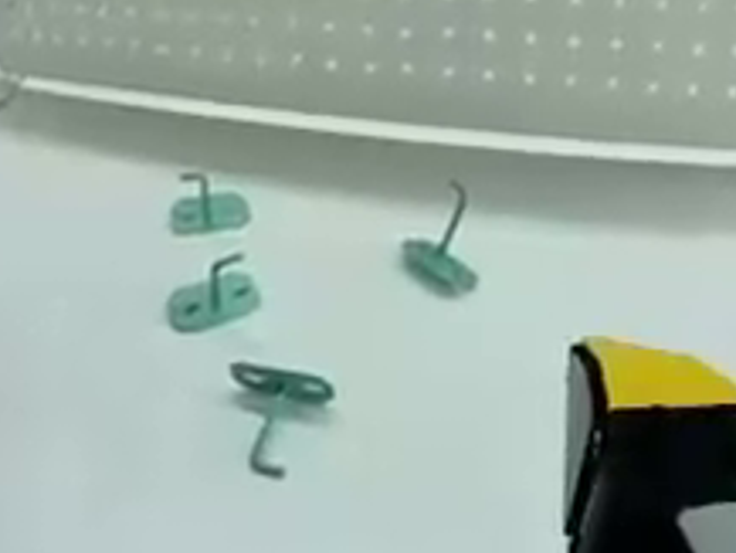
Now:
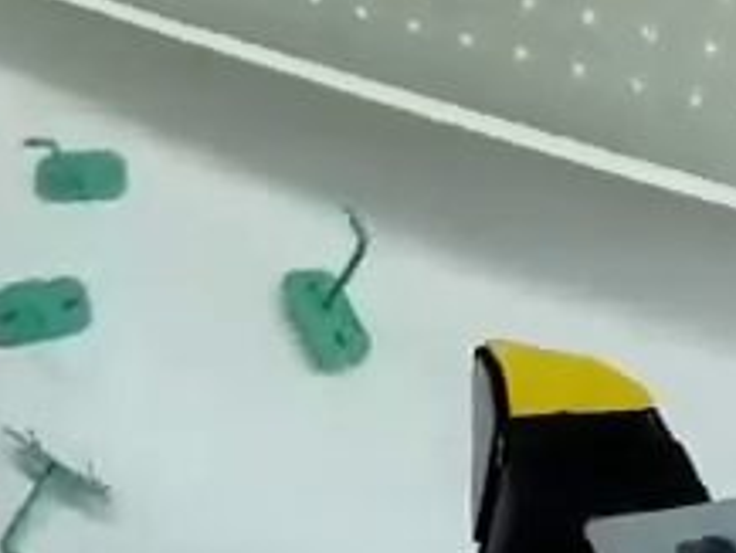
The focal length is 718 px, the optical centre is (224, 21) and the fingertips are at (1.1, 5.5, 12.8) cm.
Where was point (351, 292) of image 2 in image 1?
[453, 248]
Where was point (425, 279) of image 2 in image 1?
[498, 236]
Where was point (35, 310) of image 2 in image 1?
[212, 301]
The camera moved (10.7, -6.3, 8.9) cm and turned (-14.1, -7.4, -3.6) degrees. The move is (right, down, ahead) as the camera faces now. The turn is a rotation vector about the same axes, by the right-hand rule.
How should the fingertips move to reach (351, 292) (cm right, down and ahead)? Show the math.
In image 1: (453, 248)
Lens distortion: significant, but it mostly cancels in the depth
With the camera's turn undone = (453, 248) rotated by (14.1, 7.4, 3.6) degrees = (537, 87)
Parallax in y = 87 - 292 = -205 px
Pixels from centre = 87 - 21 = 66 px
Depth = (focal length * move down - pixels from centre * move ahead) / parallax = (718 * (-6.3) - 66 * 8.9) / (-205) = (-4523.4 - 587.4) / (-205) = -5110.8 / (-205) = 24.9 cm
Right of the camera: about 4.7 cm
Down from the camera: about 10.0 cm
Offset = (right, down, depth) - fingertips = (4.7, 10.0, 24.9) - (1.1, 5.5, 12.8) = (3.6, 4.5, 12.1) cm
Between the fingers? no
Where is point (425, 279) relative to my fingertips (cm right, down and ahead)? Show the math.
In image 1: (498, 236)
Lens distortion: significant, but it mostly cancels in the depth
With the camera's turn undone = (498, 236) rotated by (14.1, 7.4, 3.6) degrees = (586, 80)
Parallax in y = 80 - 279 = -199 px
Pixels from centre = 80 - 21 = 59 px
Depth = (focal length * move down - pixels from centre * move ahead) / parallax = (718 * (-6.3) - 59 * 8.9) / (-199) = (-4523.4 - 525.1) / (-199) = -5048.5 / (-199) = 25.4 cm
Right of the camera: about 7.6 cm
Down from the camera: about 9.8 cm
Offset = (right, down, depth) - fingertips = (7.6, 9.8, 25.4) - (1.1, 5.5, 12.8) = (6.5, 4.3, 12.6) cm
Between the fingers? no
